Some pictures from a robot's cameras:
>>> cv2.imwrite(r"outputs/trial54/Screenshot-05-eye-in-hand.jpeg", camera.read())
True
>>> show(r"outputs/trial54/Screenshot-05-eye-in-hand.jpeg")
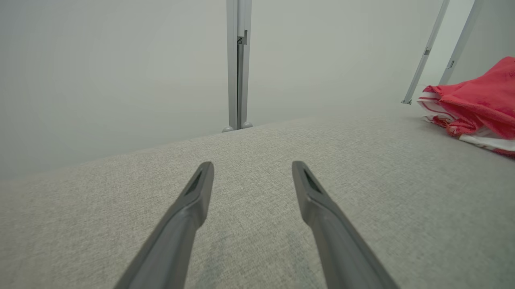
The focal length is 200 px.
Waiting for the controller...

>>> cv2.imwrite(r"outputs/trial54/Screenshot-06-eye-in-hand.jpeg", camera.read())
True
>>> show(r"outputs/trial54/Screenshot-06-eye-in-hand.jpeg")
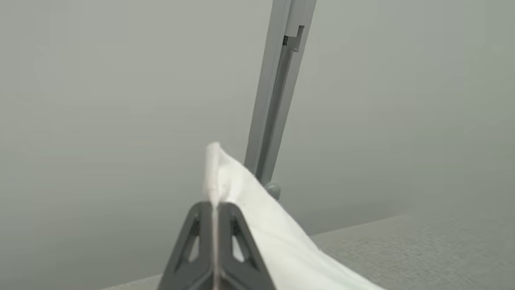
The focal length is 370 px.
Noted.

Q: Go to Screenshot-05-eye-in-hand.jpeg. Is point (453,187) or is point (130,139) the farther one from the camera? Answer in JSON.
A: {"result": "point (130,139)"}
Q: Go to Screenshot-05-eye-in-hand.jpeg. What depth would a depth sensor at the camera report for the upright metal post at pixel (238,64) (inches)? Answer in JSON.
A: {"result_in": 22.4}
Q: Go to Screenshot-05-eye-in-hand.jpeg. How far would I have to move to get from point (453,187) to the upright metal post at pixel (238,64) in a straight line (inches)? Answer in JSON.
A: {"result_in": 21.3}
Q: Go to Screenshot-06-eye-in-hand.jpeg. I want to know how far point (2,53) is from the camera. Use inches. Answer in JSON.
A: {"result_in": 12.1}
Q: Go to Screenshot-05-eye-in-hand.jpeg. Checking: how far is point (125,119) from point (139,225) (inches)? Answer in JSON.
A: {"result_in": 16.9}
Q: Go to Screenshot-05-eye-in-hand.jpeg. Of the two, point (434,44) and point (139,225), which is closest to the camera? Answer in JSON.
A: {"result": "point (139,225)"}
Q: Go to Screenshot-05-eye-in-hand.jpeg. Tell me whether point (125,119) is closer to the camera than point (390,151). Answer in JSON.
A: {"result": false}
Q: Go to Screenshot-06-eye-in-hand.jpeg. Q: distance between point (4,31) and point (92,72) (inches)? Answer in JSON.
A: {"result_in": 3.2}
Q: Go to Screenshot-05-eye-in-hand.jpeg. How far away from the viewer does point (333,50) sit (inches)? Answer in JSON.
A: {"result_in": 27.4}
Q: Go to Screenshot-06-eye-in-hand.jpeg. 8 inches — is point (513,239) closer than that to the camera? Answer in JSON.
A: {"result": false}
